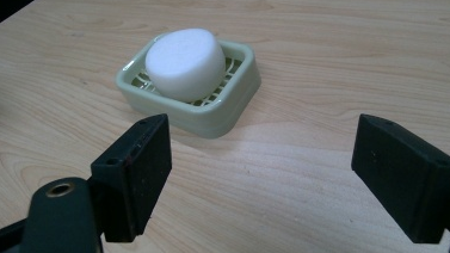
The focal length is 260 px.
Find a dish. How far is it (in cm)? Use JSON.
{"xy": [227, 112], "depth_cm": 20.7}
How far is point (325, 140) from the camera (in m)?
0.196
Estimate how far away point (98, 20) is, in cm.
40.1
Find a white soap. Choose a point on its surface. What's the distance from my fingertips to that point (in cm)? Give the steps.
Where the fingertips would meet: pixel (260, 140), depth ≈ 11.2 cm
White soap: pixel (185, 62), depth ≈ 20.4 cm
Ahead = object depth - fingertip depth = 20.4 - 11.2 = 9.2 cm
Right of the fingertips ≈ -5.2 cm
Down from the fingertips ≈ -5.4 cm
Total distance = sqrt(ahead^2 + right^2 + down^2) = sqrt(9.2^2 + (-5.2)^2 + (-5.4)^2) = 11.9 cm
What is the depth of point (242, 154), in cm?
20.3
